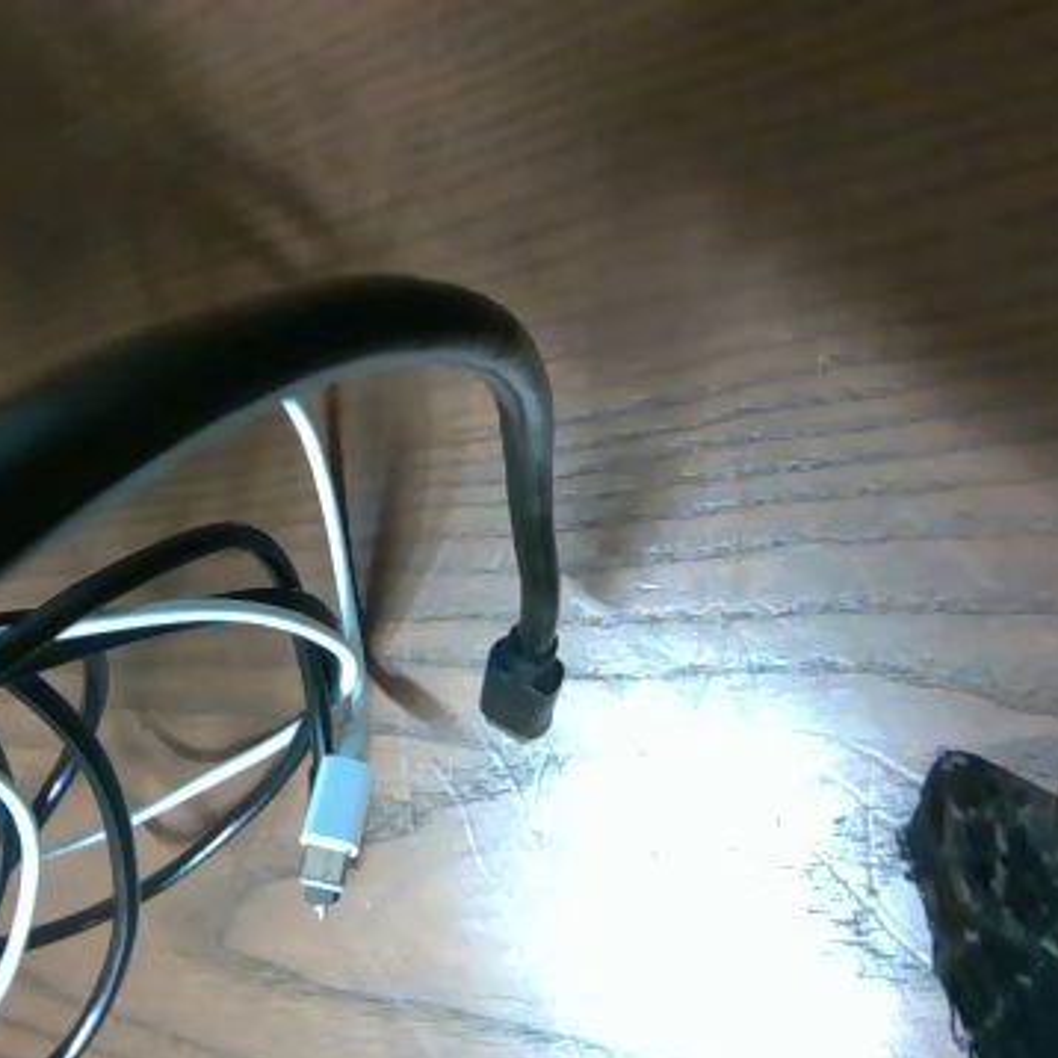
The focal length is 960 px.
the black plug seen at (521, 687) depth estimate: 7 inches
